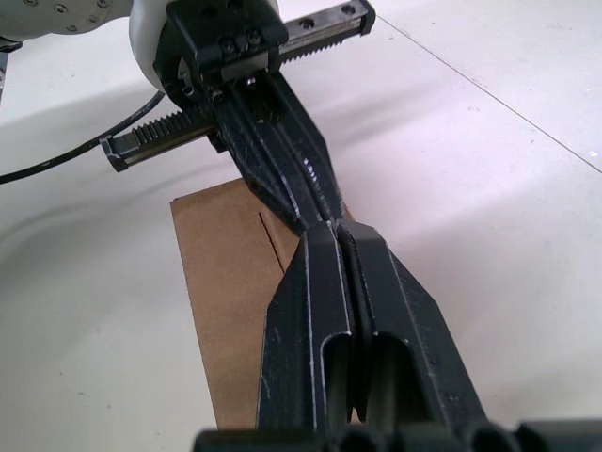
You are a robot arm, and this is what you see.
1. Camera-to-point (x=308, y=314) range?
6.3 centimetres.
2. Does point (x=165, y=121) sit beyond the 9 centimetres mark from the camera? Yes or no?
Yes.
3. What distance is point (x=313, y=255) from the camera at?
7.5 centimetres.
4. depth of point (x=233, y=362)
11.3 centimetres.
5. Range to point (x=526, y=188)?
22.4 centimetres.
